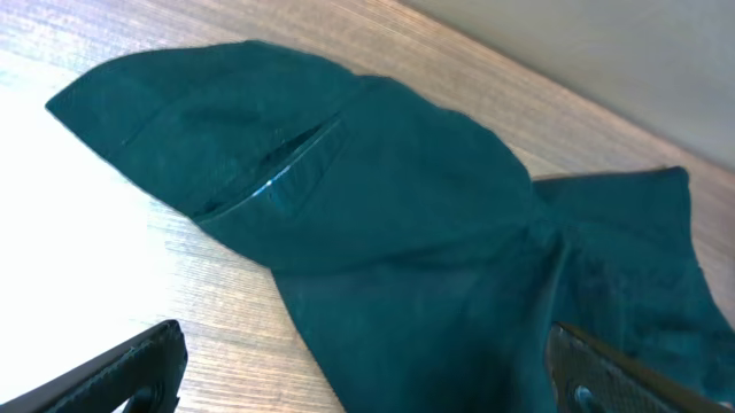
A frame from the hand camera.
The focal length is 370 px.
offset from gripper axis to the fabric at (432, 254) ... Right: 1.8 inches, down: 2.8 inches.
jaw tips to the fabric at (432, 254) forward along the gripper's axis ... 5.9 inches.
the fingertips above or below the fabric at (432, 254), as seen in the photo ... Below.
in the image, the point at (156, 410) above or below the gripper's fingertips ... Below.
